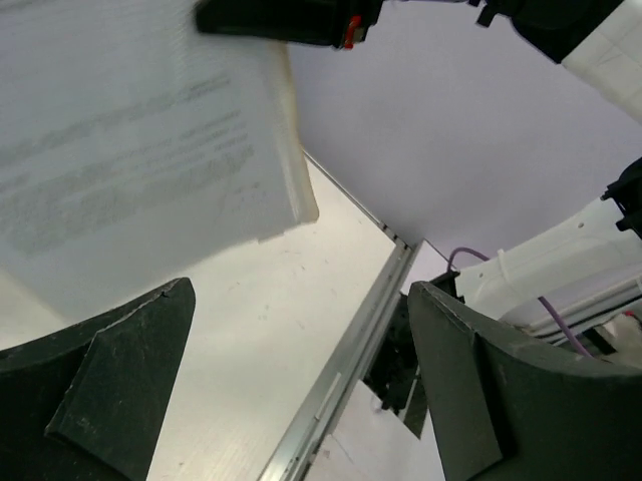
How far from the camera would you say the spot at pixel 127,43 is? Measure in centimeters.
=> 20.2 cm
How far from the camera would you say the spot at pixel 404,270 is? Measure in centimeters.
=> 74.0 cm
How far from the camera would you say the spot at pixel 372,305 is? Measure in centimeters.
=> 62.9 cm
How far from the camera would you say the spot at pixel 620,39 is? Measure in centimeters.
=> 26.4 cm
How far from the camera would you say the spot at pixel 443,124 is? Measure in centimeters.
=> 69.9 cm
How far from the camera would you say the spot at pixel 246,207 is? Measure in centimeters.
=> 30.5 cm
